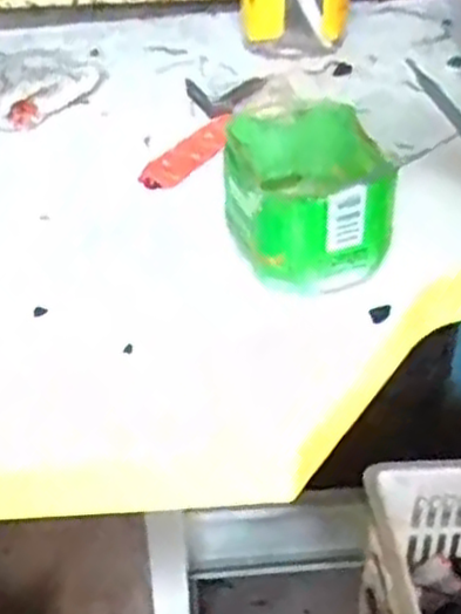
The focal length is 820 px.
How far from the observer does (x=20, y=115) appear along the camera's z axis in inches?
24.00

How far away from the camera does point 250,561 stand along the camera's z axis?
998mm

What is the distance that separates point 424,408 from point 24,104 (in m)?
1.19

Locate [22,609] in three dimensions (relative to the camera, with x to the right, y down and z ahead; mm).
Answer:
(-264, 386, 988)

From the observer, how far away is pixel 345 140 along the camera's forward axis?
467 mm

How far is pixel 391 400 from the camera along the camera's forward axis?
63.92 inches

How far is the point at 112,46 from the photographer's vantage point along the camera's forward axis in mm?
719

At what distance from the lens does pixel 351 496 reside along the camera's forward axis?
3.138ft

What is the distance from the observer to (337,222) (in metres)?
0.41

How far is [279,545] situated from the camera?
98.8 cm

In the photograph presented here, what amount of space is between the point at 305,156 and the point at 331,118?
0.03 metres

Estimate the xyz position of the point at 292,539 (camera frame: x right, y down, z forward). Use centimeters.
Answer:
(7.7, 28.8, 98.6)

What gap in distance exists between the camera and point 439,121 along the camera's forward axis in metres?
0.59

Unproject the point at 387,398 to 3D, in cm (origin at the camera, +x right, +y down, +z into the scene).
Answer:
(31.0, 18.6, 162.3)
